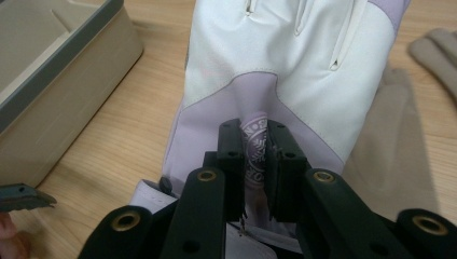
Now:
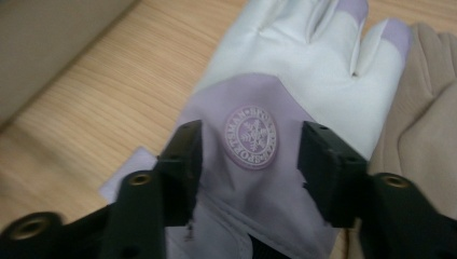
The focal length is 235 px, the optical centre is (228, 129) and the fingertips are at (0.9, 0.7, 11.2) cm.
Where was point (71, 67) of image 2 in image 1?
[97, 114]
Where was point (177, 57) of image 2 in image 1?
[178, 96]
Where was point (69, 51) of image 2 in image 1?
[95, 102]
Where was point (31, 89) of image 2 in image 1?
[71, 135]
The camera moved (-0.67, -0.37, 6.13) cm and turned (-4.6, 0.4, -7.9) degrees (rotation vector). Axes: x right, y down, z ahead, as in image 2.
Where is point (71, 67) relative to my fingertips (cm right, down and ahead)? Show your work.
Same point in image 1: (97, 114)
Lens distortion: small
Corrected for the turn = (97, 114) rotated by (4.6, -0.4, 7.9) degrees = (98, 77)
Shift in x = 98 - 71 = 27 px
Pixels from centre = 98 - 228 = -130 px
Depth = (focal length * move right - pixels from centre * move ahead) / shift = (235 * (-0.67) - (-130) * 6.13) / 27 = (-157.45 - (-796.9)) / 27 = 639.45 / 27 = 23.7 cm
Right of the camera = (x - centre x) * depth / focal length = (71 - 228) * 23.7 / 235 = -15.8 cm
Down from the camera = (y - centre y) * depth / focal length = (67 - 129) * 23.7 / 235 = -6.3 cm
From the fingertips = (right, down, depth) - fingertips = (-15.8, -6.3, 23.7) - (0.9, 0.7, 11.2) = (-16.7, -7.0, 12.5) cm
Between the fingers? no
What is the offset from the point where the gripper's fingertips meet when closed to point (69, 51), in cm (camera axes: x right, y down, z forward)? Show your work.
Same point in image 1: (95, 102)
Lens distortion: small
Corrected for the turn = (95, 102) rotated by (4.6, -0.4, 7.9) degrees = (97, 64)
Shift in x = 97 - 69 = 28 px
Pixels from centre = 97 - 228 = -131 px
Depth = (focal length * move right - pixels from centre * move ahead) / shift = (235 * (-0.67) - (-131) * 6.13) / 28 = (-157.45 - (-803.03)) / 28 = 645.58 / 28 = 23.1 cm
Right of the camera ~ -15.8 cm
Down from the camera ~ -7.7 cm
From the fingertips = (right, down, depth) - fingertips = (-15.8, -7.7, 23.1) - (0.9, 0.7, 11.2) = (-16.7, -8.4, 11.9) cm
Between the fingers? no
